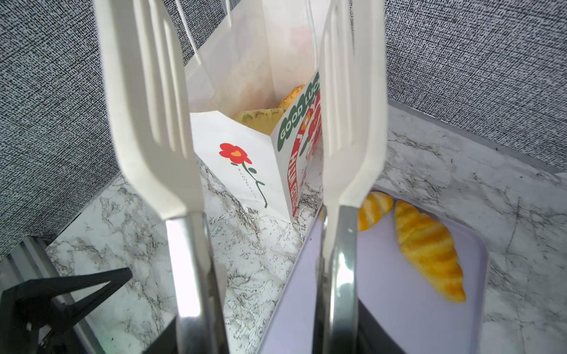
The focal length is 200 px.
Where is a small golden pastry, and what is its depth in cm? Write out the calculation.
Position in the image: (426, 242)
Edges: (414, 266), (450, 232)
Apparent size = √((450 - 414)² + (266 - 232)²) = 50 px
Real size ≈ 7.3 cm
Distance = focal length × real size / apparent size = 200 × 7.3 / 50 = 29.2 cm
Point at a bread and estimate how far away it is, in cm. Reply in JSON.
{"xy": [376, 204], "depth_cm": 34.4}
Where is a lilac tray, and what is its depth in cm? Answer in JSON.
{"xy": [432, 326], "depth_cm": 29.5}
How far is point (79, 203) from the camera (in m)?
0.503
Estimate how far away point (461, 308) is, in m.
0.299
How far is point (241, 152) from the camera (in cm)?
20.9
